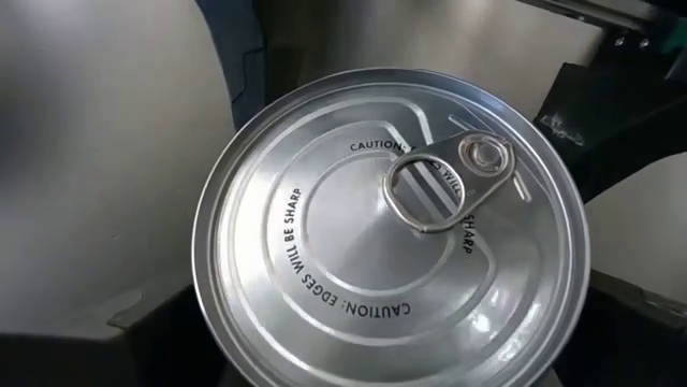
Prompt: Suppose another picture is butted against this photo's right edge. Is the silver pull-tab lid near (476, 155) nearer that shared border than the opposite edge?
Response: yes

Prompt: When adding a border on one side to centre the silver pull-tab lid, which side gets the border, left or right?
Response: right

